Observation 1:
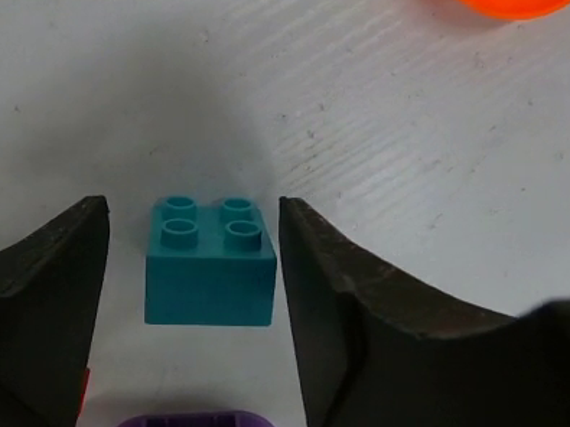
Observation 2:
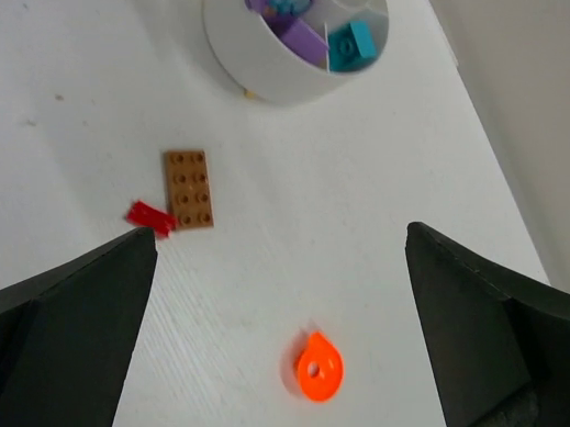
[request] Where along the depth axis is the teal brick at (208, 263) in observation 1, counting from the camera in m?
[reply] The estimated depth of the teal brick at (208, 263) in observation 1 from the camera is 0.134 metres.
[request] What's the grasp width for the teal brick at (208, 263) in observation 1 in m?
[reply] The width across the teal brick at (208, 263) in observation 1 works out to 0.031 metres.
